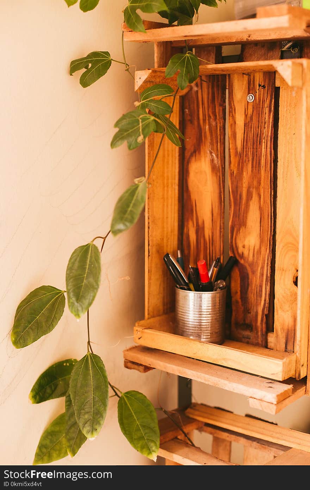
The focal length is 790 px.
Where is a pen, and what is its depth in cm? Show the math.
Location: (176, 272)
Edges: (165, 254), (187, 290)
Size in the image = √((187 − 165)² + (290 − 254)²) = 42 px
Real size ≈ 7.6 cm
Depth = focal length × real size / size in the image = 790 × 7.6 / 42 = 143.0 cm
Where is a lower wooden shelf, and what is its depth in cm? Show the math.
Location: (219, 378)
Edges: (123, 353), (299, 397)
Size in the image = √((299 − 123)² + (397 − 353)²) = 181 px
Real size ≈ 30.2 cm
Depth = focal length × real size / size in the image = 790 × 30.2 / 181 = 131.8 cm
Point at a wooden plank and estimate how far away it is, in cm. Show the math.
Location: (288, 219)
Edges: (285, 349), (288, 86)
Size in the image = √((288 − 285)² + (349 − 86)²) = 263 px
Real size ≈ 44.9 cm
Depth = focal length × real size / size in the image = 790 × 44.9 / 263 = 134.9 cm
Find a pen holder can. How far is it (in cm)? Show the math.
Location: (200, 315)
Edges: (175, 287), (224, 339)
Size in the image = √((224 − 175)² + (339 − 287)²) = 71 px
Real size ≈ 12.5 cm
Depth = focal length × real size / size in the image = 790 × 12.5 / 71 = 139.1 cm
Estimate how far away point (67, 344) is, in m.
1.375
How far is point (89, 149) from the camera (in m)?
1.371
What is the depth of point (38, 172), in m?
1.291
